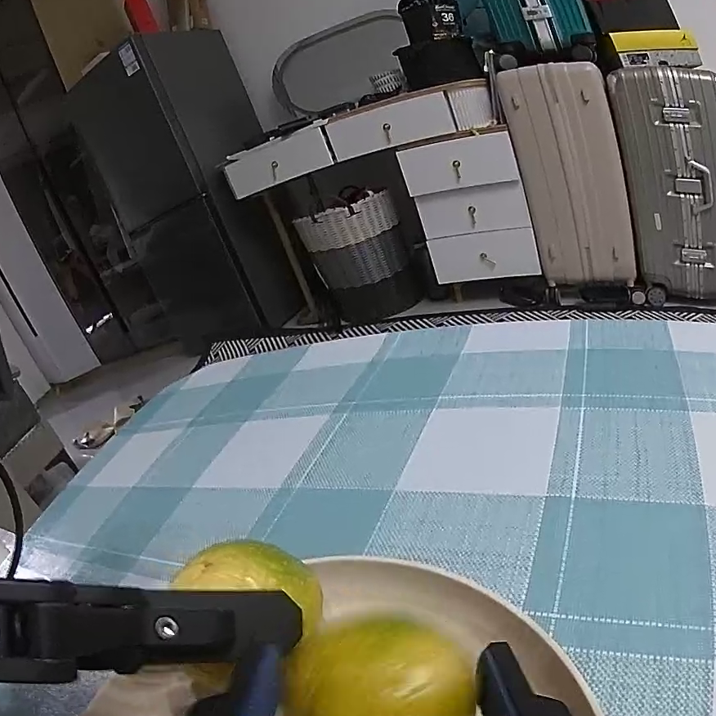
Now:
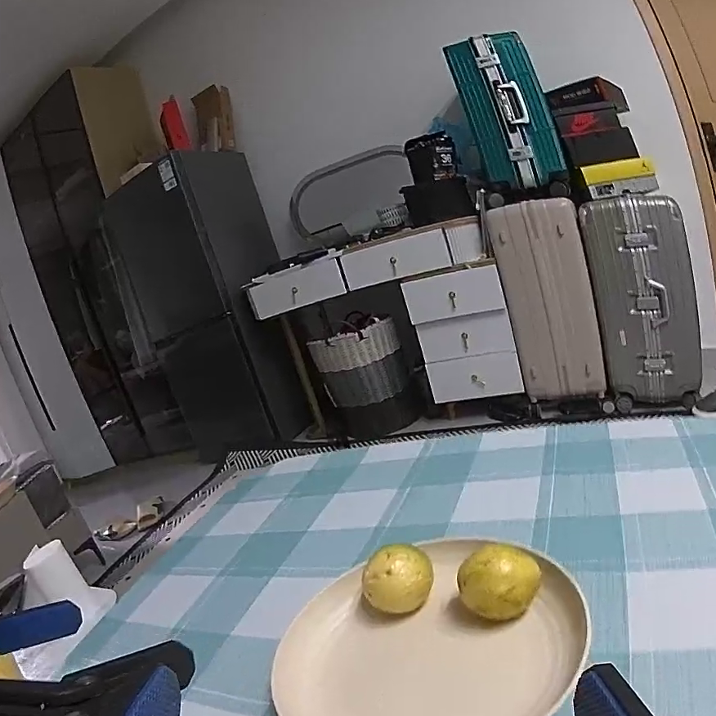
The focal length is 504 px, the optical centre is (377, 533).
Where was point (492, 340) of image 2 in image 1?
[504, 215]
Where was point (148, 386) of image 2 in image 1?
[127, 283]
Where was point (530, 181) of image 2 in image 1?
[549, 43]
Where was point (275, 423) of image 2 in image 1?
[262, 310]
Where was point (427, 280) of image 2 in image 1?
[426, 148]
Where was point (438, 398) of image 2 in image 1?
[442, 278]
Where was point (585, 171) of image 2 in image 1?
[615, 37]
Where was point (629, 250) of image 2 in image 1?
[668, 125]
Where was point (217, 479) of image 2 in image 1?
[199, 374]
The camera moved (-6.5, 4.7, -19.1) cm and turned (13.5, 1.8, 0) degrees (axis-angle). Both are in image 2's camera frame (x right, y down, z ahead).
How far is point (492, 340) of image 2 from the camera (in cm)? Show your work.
Same point in image 1: (504, 215)
Lens distortion: too large to triangulate
Depth: about 160.4 cm
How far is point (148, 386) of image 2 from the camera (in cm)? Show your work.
Same point in image 1: (127, 283)
Lens distortion: too large to triangulate
Depth: about 235.6 cm
